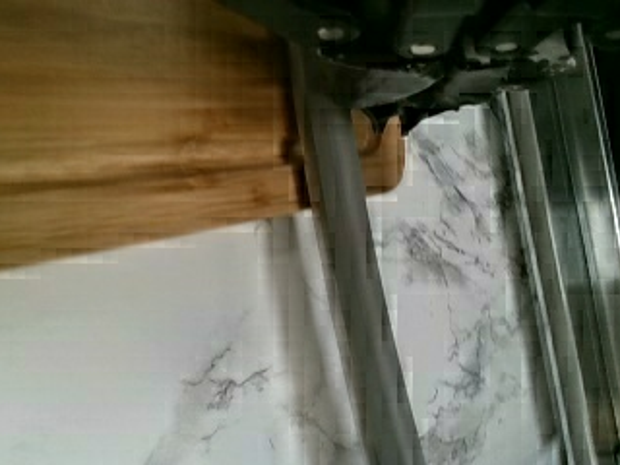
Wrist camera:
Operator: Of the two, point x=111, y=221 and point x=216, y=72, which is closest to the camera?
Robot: Point x=111, y=221
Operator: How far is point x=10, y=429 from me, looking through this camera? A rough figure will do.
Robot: 13 centimetres
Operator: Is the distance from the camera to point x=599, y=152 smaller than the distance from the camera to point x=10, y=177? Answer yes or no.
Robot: No
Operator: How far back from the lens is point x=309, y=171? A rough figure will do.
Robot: 18 centimetres
